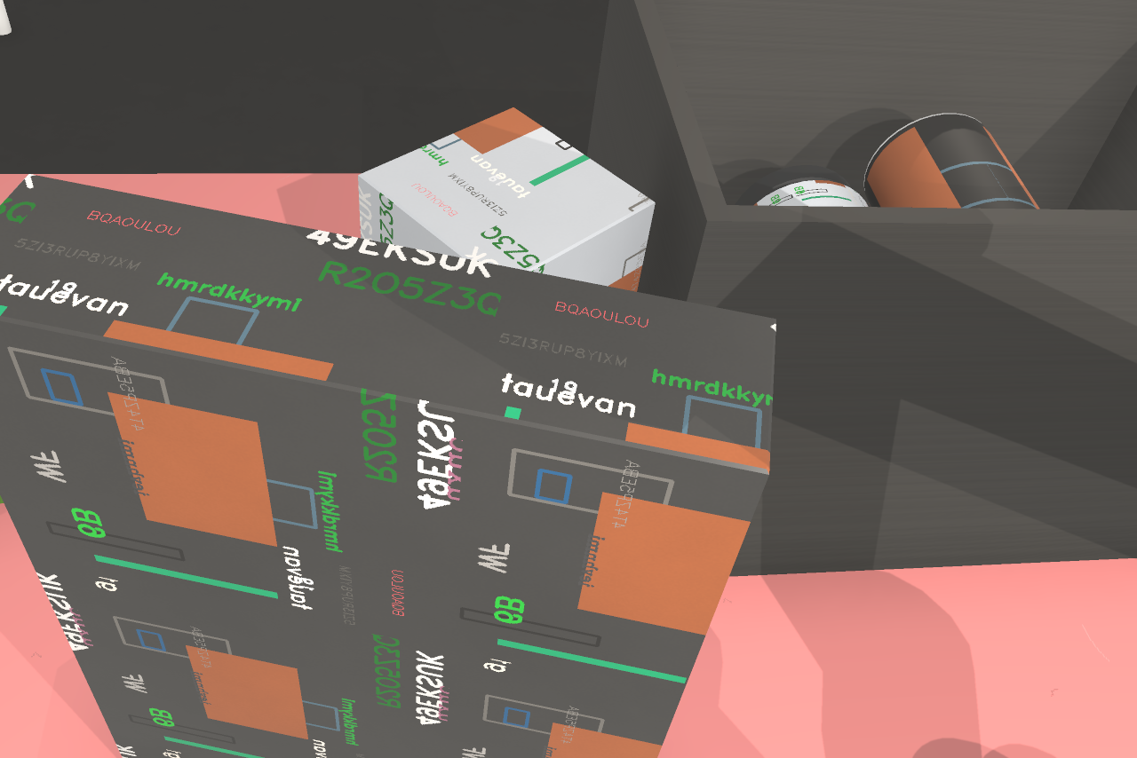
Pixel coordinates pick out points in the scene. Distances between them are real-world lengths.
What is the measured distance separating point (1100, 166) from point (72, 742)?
0.593 metres

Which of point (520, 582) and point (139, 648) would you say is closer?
point (520, 582)

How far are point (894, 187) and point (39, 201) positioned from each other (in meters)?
0.380

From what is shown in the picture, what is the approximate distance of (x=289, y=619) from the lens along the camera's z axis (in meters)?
0.314

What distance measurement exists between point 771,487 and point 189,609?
253 mm

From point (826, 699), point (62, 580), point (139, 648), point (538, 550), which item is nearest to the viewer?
point (538, 550)

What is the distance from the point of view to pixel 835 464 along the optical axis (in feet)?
1.512

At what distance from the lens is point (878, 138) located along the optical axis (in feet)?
1.877

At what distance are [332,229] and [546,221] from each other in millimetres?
340

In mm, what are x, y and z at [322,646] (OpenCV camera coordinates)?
(-75, 82, 322)

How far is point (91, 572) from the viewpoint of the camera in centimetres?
31.4

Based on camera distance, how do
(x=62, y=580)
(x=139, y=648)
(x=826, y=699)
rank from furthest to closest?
(x=826, y=699), (x=139, y=648), (x=62, y=580)

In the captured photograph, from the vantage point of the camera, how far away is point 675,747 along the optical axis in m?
0.455

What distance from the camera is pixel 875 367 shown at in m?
0.416

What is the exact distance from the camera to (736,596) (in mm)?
512

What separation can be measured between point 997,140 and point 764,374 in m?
0.403

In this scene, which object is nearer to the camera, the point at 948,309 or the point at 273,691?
the point at 273,691

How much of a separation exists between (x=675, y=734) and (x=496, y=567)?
0.727 ft

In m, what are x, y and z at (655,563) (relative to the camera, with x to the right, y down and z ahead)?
(0.022, 0.046, 0.263)

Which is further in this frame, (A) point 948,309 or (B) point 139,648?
(A) point 948,309

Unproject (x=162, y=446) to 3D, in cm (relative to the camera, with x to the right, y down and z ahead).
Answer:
(-10.1, 1.7, 26.3)

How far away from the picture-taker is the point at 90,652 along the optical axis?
1.158 ft

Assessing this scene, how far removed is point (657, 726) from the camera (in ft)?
1.059
